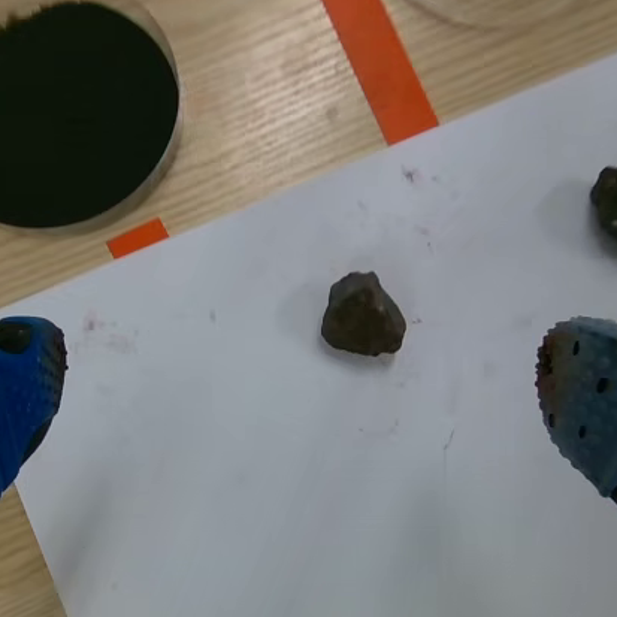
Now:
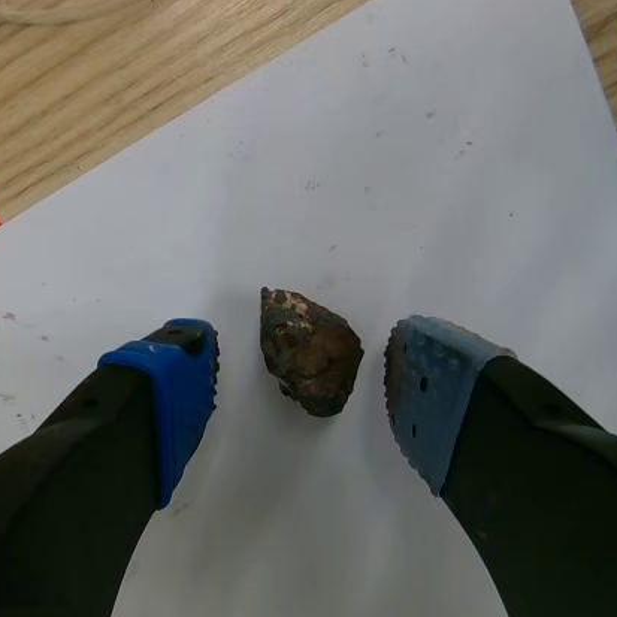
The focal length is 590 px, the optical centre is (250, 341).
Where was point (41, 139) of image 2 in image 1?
[471, 83]
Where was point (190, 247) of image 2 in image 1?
[550, 151]
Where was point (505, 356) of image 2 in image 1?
on the gripper
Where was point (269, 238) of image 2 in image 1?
[596, 151]
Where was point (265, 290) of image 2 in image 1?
[605, 170]
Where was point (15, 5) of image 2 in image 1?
[468, 17]
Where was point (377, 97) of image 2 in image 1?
out of view
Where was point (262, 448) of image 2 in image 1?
[585, 285]
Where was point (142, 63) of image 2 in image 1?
[532, 52]
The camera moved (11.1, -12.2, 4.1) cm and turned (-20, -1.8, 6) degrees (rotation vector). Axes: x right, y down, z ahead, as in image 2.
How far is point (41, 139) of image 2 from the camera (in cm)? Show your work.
Match in image 1: (471, 83)
Lens distortion: small
With the camera's turn undone = (471, 83) rotated by (20, 1.8, -6) degrees = (508, -261)
Disparity in x = 508 - 41 = 467 px
Pixels from centre = 508 - 250 = 258 px
Depth = (focal length × move right - pixels from centre × move ahead) / disparity = (590 × 11.1 - 258 × 4.1) / 467 = (6549 - 1057.8) / 467 = 5491.2 / 467 = 11.8 cm
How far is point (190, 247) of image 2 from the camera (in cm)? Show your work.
Match in image 1: (550, 151)
Lens distortion: small
With the camera's turn undone = (550, 151) rotated by (20, 1.8, -6) degrees = (604, -167)
Disparity in x = 604 - 190 = 414 px
Pixels from centre = 604 - 250 = 354 px
Depth = (focal length × move right - pixels from centre × move ahead) / disparity = (590 × 11.1 - 354 × 4.1) / 414 = (6549 - 1451.4) / 414 = 5097.6 / 414 = 12.3 cm
